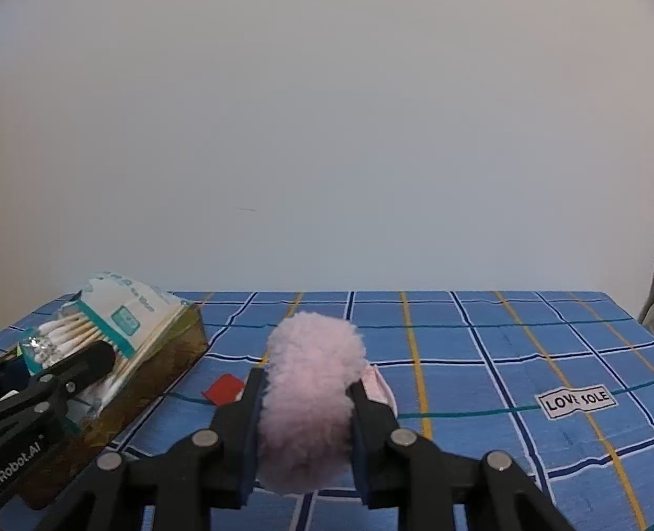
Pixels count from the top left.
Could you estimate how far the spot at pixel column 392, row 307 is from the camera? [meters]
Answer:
0.438 m
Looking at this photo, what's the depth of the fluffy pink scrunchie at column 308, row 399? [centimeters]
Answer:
9.4 cm
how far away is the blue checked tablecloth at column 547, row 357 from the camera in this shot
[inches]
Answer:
11.4 in
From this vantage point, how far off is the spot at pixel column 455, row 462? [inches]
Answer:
2.7 in
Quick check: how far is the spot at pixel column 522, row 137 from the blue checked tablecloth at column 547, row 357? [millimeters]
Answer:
326 mm
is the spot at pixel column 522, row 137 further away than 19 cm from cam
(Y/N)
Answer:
Y
